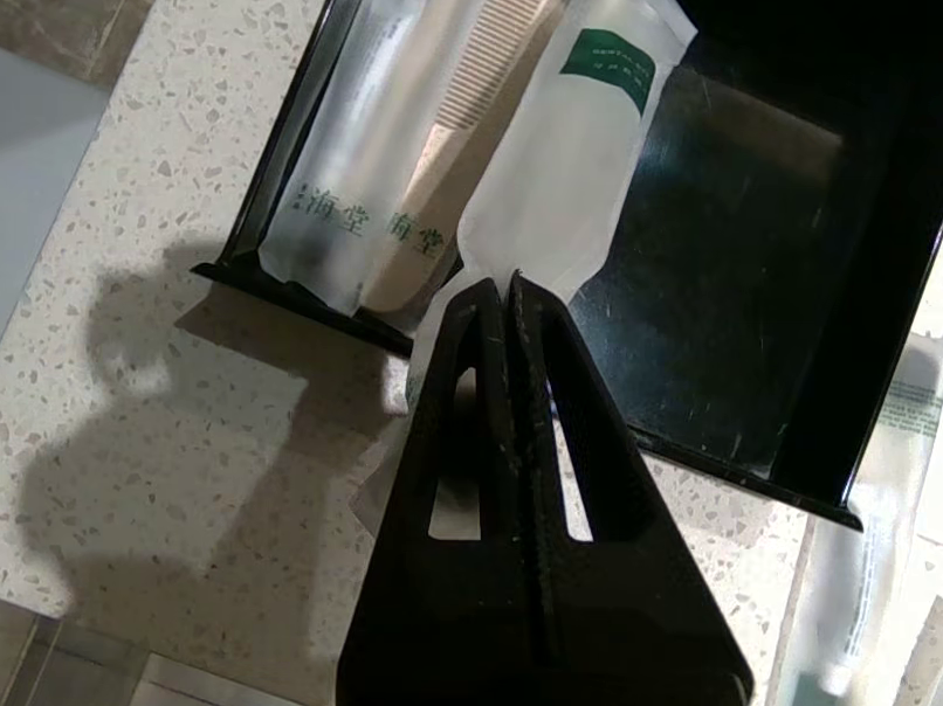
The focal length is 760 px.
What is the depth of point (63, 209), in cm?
25.7
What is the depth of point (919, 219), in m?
0.24
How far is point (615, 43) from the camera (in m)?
0.19
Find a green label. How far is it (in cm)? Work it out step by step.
Location: (608, 61)
Endpoints: (573, 45), (650, 85)
Size in pixels = sqrt((650 - 573)^2 + (85 - 45)^2) = 87 px
Actual size ≈ 2.2 cm
Distance = focal length * actual size / size in pixels = 760 * 2.2 / 87 = 19.2 cm
